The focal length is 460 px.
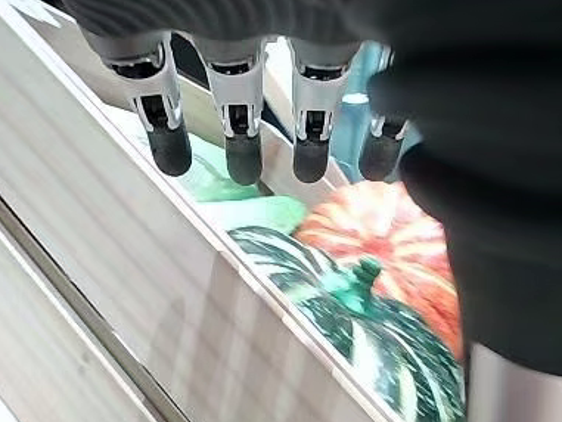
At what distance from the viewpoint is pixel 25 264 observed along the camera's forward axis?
0.743 ft

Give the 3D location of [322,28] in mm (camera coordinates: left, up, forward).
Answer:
(-7, 30, 84)

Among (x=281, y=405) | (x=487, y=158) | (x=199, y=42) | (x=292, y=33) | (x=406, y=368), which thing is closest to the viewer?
(x=487, y=158)

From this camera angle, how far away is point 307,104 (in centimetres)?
15.8

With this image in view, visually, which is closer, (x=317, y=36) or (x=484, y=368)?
(x=484, y=368)

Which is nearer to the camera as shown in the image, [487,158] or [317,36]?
[487,158]

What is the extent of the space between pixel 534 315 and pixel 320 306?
18.7 centimetres

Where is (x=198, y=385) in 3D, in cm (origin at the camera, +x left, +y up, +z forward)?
(3.5, -7.4, 18.8)

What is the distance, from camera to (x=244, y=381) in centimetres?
18.1

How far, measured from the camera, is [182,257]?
19.4 centimetres

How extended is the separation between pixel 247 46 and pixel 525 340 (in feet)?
0.337

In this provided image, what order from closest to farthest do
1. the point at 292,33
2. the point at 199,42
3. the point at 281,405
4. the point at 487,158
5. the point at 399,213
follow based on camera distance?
the point at 487,158 < the point at 292,33 < the point at 199,42 < the point at 281,405 < the point at 399,213

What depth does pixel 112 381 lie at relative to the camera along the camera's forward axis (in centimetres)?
20.4

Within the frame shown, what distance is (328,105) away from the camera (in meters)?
0.158

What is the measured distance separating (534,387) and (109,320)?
7.31 inches

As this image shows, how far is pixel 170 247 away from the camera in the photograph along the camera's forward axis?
196 millimetres

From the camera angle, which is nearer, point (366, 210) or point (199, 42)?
point (199, 42)

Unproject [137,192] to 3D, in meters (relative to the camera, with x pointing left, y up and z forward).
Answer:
(0.062, 0.007, 0.204)

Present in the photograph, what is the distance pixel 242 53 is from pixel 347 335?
14.5 cm

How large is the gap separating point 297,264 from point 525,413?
0.700 ft

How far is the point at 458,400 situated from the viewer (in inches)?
9.67

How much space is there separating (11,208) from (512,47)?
0.247 m

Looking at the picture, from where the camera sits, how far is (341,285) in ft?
0.907
